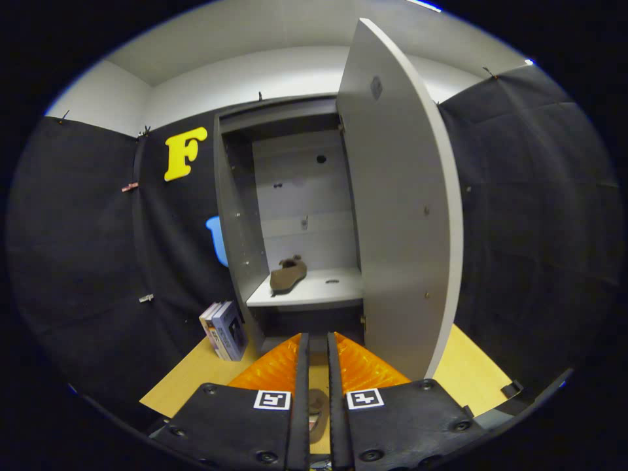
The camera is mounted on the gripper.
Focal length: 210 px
Q1. Please report the distance between the lens and the shelf at pixel 320,291. [centimeters] A rough figure will do.
A1. About 60 cm

Q2. Please report the distance between the lens and the point at 329,309. [centimeters] A rough figure will do.
A2. About 84 cm

Q3. Please report the distance between the lens and the point at 336,315. [centimeters] A rough figure will do.
A3. About 78 cm

Q4. Please report the distance between the lens and the point at 146,209. [centimeters] A rough figure will do.
A4. About 92 cm

Q5. Please report the distance between the lens and the point at 187,296. [centimeters] A rough figure will do.
A5. About 99 cm

